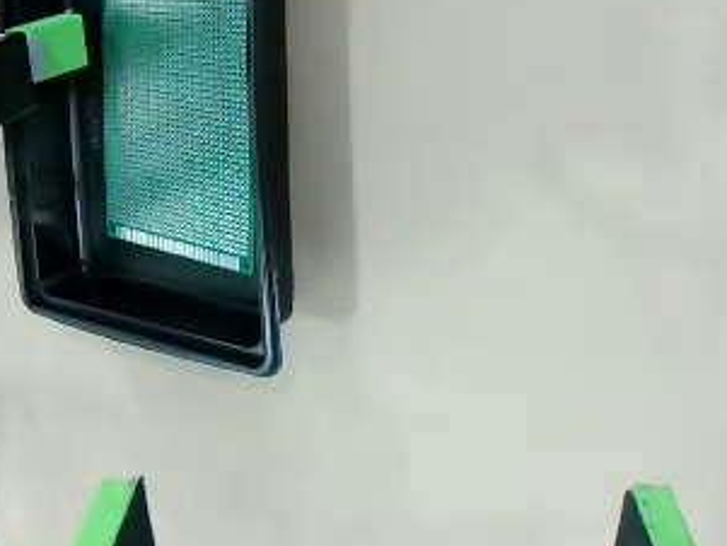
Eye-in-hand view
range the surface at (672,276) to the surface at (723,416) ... 4.6 cm.
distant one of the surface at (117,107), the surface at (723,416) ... The surface at (117,107).
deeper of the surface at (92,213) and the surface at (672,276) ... The surface at (92,213).
